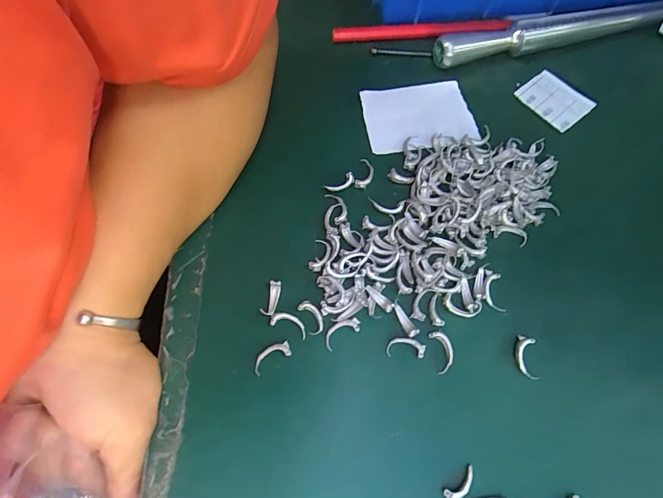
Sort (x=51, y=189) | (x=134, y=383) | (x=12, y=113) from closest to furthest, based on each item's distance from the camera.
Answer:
(x=12, y=113) < (x=51, y=189) < (x=134, y=383)

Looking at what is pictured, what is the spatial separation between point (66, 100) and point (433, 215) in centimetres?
19.4

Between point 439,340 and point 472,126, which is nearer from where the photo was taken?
point 439,340

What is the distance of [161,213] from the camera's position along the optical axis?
8.28 inches

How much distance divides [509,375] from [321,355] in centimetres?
10.5

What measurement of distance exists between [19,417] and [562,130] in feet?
1.190

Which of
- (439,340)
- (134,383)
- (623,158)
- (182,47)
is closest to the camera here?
(182,47)

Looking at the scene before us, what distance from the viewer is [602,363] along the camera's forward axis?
22.3 centimetres

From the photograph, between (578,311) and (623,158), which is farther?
(623,158)

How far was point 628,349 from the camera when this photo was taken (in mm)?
227

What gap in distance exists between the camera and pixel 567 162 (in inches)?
10.39

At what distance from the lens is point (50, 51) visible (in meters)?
0.128

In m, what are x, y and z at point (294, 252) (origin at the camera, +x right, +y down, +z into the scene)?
(-0.023, 0.002, 0.243)

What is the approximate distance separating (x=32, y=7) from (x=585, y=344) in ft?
0.955

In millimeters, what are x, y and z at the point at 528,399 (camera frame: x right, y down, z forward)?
(107, 82, 213)

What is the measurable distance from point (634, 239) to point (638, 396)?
0.317ft

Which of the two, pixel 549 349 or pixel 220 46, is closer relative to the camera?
pixel 220 46

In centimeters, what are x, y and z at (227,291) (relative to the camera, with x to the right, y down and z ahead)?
(-6.3, 2.6, 23.4)

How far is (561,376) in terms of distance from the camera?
0.218 meters

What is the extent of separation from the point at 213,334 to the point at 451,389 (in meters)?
0.137

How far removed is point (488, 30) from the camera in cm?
28.9

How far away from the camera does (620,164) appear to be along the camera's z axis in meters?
0.269

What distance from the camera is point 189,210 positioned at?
0.222 m
